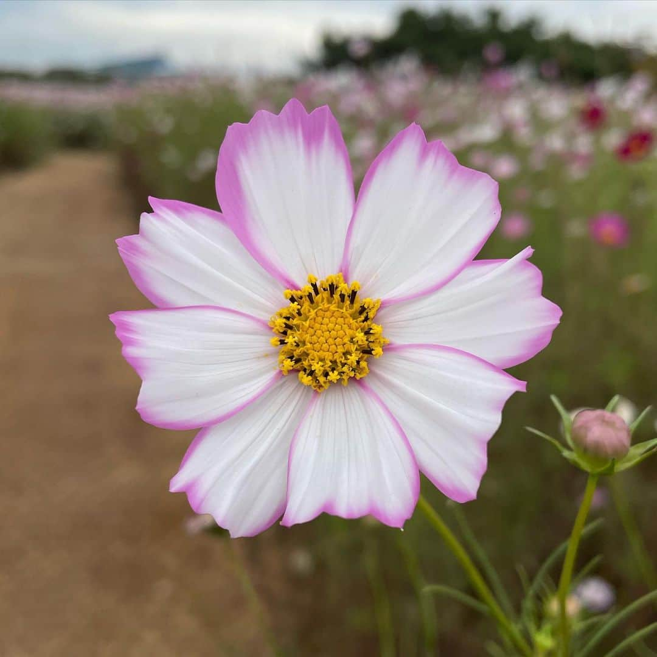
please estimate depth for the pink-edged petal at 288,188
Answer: 15.8 cm from the camera.
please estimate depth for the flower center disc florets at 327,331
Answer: 16.8 cm from the camera.
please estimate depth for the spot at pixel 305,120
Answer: 15.5 cm from the camera.
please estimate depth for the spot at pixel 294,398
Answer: 16.3 cm from the camera.
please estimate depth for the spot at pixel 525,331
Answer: 14.9 cm from the camera.
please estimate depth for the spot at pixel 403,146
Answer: 15.4 cm from the camera.
